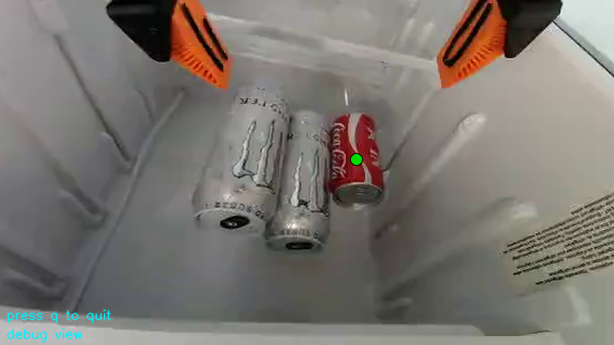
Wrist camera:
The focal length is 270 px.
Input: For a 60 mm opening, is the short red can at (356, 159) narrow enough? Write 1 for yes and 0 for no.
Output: 1
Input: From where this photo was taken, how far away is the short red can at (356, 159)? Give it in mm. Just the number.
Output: 277
